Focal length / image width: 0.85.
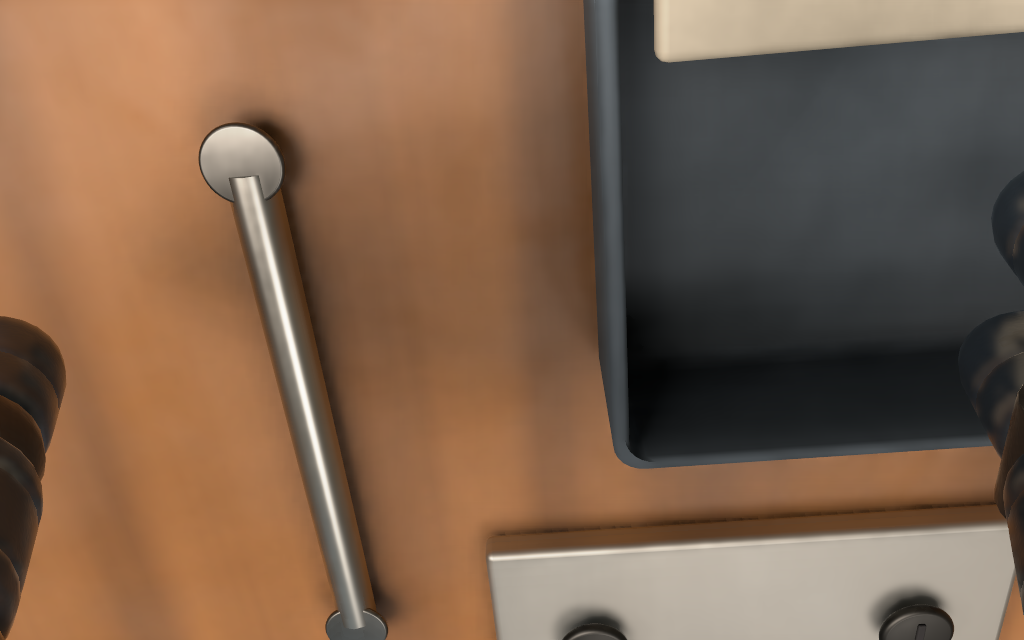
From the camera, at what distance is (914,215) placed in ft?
0.566

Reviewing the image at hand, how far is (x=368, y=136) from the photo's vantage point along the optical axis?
168mm

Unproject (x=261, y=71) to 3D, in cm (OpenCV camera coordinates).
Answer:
(-4.7, -4.6, 16.2)

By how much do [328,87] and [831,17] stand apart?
0.090 m

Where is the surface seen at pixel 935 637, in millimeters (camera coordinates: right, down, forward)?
(105, 78, 215)

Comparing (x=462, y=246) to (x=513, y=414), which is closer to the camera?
(x=462, y=246)

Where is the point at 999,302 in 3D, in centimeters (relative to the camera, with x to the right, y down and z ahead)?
(10.2, -0.4, 18.2)

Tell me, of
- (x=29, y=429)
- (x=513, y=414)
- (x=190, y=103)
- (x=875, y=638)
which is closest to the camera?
(x=29, y=429)

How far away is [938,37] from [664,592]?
145 mm

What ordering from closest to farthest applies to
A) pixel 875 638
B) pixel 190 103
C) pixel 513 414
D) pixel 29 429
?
pixel 29 429 < pixel 190 103 < pixel 513 414 < pixel 875 638

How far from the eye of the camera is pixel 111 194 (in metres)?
0.174

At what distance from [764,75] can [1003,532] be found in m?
0.127

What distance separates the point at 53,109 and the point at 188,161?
26mm

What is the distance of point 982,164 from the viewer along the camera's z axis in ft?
0.549

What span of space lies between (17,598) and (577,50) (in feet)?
0.402

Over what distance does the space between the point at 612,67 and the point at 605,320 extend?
0.156ft

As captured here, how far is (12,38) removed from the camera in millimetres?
159

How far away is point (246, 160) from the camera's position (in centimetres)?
16.1

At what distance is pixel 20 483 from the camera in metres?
0.100

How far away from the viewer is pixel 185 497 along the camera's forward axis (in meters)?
0.212

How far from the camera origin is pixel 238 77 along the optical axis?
6.40 inches

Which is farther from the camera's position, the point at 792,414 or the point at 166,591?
the point at 166,591

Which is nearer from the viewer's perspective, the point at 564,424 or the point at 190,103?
the point at 190,103
